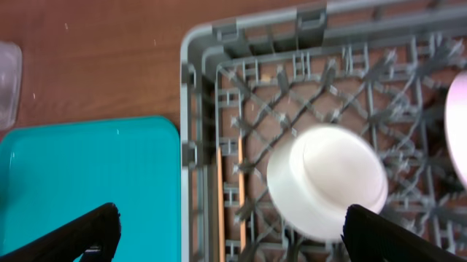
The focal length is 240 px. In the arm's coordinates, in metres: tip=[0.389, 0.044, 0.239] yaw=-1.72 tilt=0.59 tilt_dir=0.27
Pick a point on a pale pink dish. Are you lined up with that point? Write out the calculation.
Pale pink dish: at (456, 101)
Spot straight below the gripper: (271, 180)
Gap right in the image ≈ 0.155 m
Gap up in the image ≈ 0.071 m
Image right, in the arm's axes = (cos(yaw), sin(yaw)) = (cos(-1.72), sin(-1.72)) = (-0.149, -0.989)
Image up, in the arm's axes = (-sin(yaw), cos(yaw)) = (0.989, -0.149)
Move = gap right * image right + gap up * image up = 0.155 * (-0.149, -0.989) + 0.071 * (0.989, -0.149) = (0.047, -0.164) m
Goal = tip + move = (0.389, 0.044) + (0.047, -0.164) = (0.436, -0.120) m
Length of the move = sqrt(0.047^2 + (-0.164)^2) = 0.171 m
Lined up (within 0.02 m)? 0.171 >= 0.02, so no
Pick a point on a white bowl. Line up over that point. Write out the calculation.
White bowl: at (326, 174)
Spot straight below the gripper: (271, 180)
Gap right in the image ≈ 0.051 m
Gap up in the image ≈ 0.009 m
Image right, in the arm's axes = (cos(yaw), sin(yaw)) = (cos(-1.72), sin(-1.72)) = (-0.149, -0.989)
Image up, in the arm's axes = (-sin(yaw), cos(yaw)) = (0.989, -0.149)
Move = gap right * image right + gap up * image up = 0.051 * (-0.149, -0.989) + 0.009 * (0.989, -0.149) = (0.001, -0.052) m
Goal = tip + move = (0.389, 0.044) + (0.001, -0.052) = (0.390, -0.008) m
Length of the move = sqrt(0.001^2 + (-0.052)^2) = 0.052 m
Lined up before moving (within 0.02 m)? 0.052 >= 0.02, so no
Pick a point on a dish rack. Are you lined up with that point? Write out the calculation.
Dish rack: at (351, 64)
Spot straight below the gripper: (271, 180)
Gap right in the image ≈ 0.096 m
Gap up in the image ≈ 0.143 m
Image right, in the arm's axes = (cos(yaw), sin(yaw)) = (cos(-1.72), sin(-1.72)) = (-0.149, -0.989)
Image up, in the arm's axes = (-sin(yaw), cos(yaw)) = (0.989, -0.149)
Move = gap right * image right + gap up * image up = 0.096 * (-0.149, -0.989) + 0.143 * (0.989, -0.149) = (0.127, -0.116) m
Goal = tip + move = (0.389, 0.044) + (0.127, -0.116) = (0.516, -0.072) m
Length of the move = sqrt(0.127^2 + (-0.116)^2) = 0.172 m
Lined up (within 0.02 m)? 0.172 >= 0.02, so no
